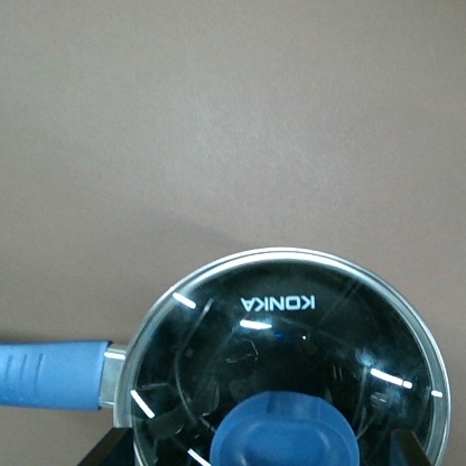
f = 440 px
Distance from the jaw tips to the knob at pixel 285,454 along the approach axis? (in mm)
It's 7 millimetres.
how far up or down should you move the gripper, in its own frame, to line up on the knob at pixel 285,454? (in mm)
10 millimetres down relative to the gripper axis.
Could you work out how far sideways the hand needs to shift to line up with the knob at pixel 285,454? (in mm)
Approximately 8 millimetres right.
